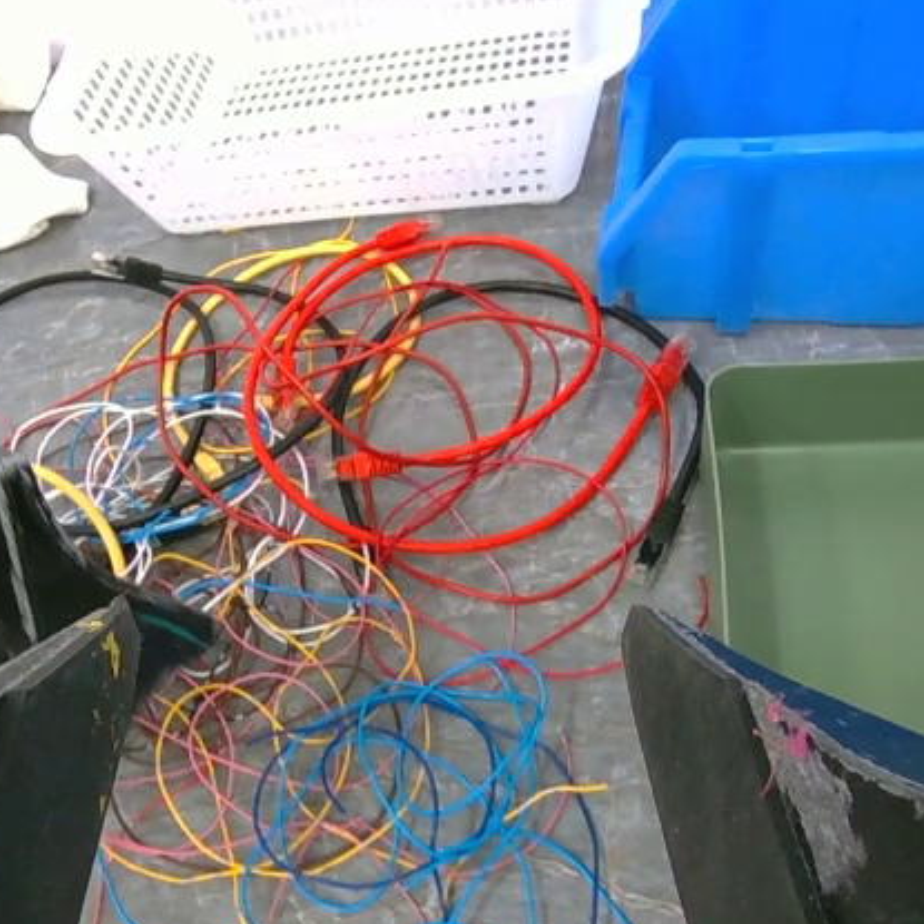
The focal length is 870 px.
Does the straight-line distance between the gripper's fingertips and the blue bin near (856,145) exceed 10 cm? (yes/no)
yes

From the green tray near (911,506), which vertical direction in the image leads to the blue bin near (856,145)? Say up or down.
up

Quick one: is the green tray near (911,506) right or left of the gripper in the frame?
right

